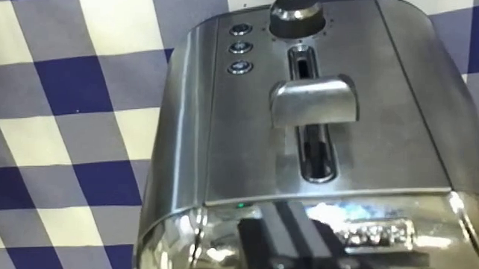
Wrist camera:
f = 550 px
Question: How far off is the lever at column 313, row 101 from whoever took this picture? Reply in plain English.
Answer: Depth: 19.8 centimeters.

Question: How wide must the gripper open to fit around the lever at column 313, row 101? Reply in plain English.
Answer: Around 1.7 centimeters across.

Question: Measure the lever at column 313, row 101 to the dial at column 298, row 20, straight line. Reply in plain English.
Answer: About 7.2 centimeters apart.

